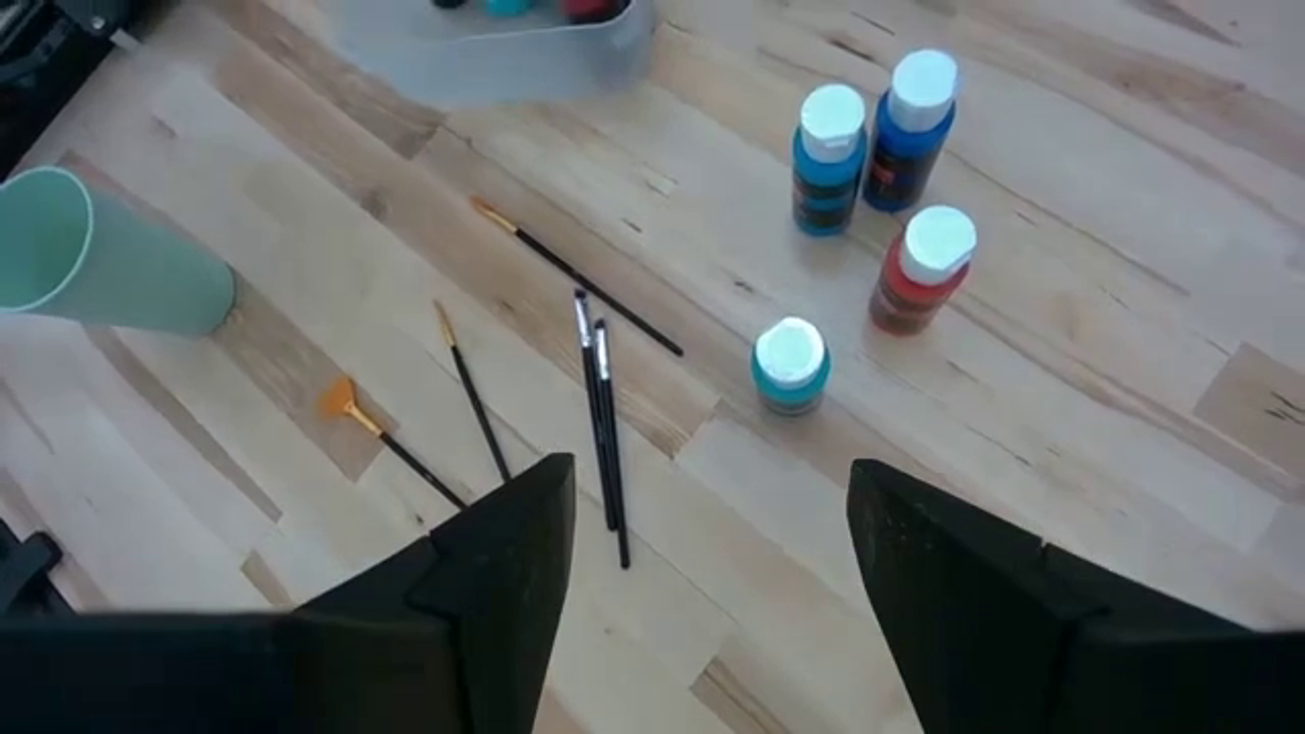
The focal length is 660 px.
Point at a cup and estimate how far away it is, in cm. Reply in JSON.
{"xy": [96, 266], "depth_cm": 35.1}
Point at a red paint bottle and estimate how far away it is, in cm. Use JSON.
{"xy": [926, 264], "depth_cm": 26.0}
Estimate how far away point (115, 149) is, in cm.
50.0
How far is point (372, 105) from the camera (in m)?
0.46
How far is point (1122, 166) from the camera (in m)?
0.35
